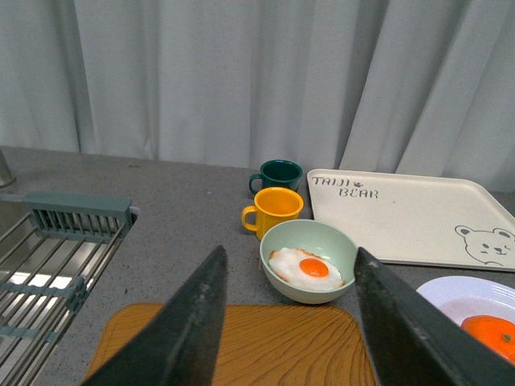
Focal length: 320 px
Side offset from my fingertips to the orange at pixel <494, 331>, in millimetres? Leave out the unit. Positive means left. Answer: -246
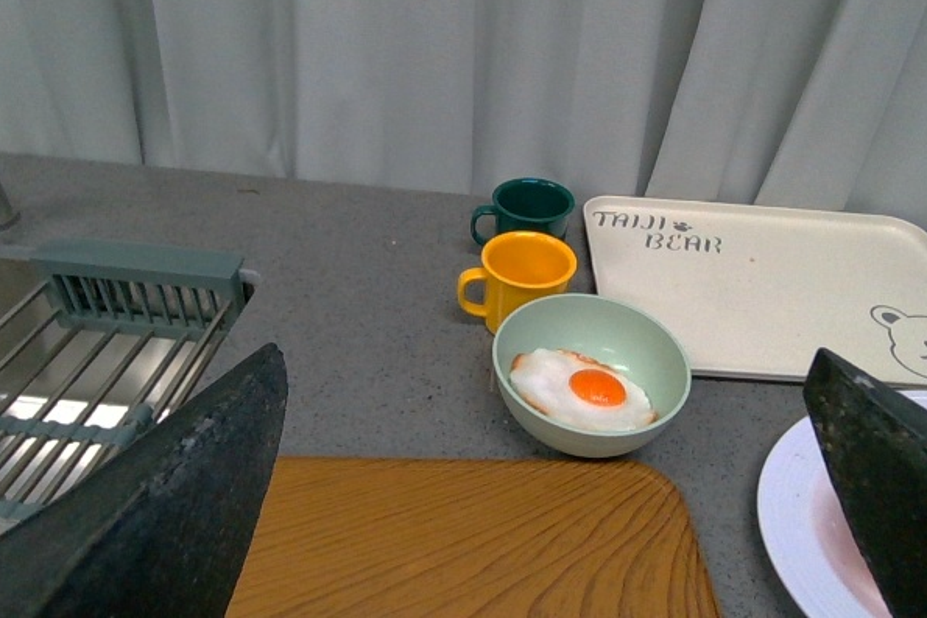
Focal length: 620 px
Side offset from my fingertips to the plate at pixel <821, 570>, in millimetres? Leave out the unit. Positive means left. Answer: -176
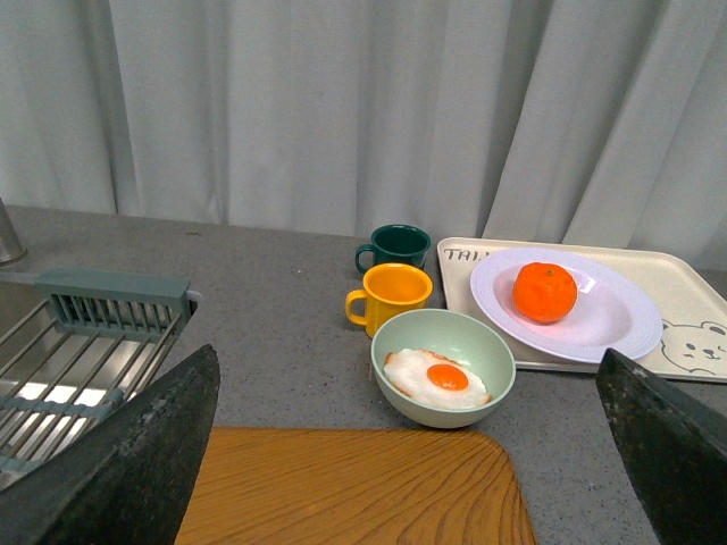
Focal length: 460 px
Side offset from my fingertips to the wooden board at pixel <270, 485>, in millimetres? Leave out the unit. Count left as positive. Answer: +80
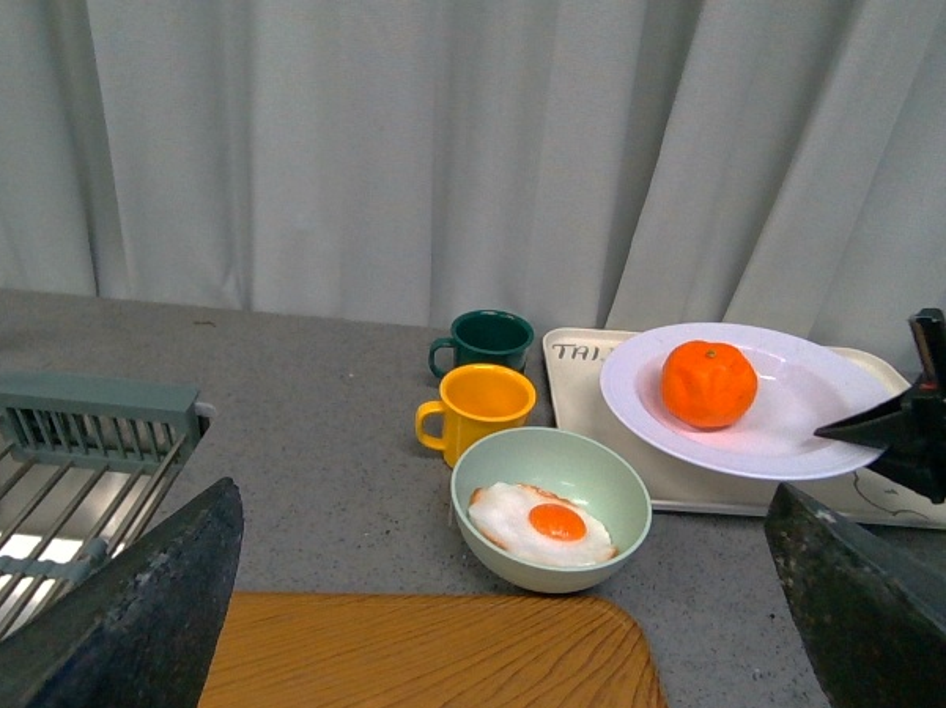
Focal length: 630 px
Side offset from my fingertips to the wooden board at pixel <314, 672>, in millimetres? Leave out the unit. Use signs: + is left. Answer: +80
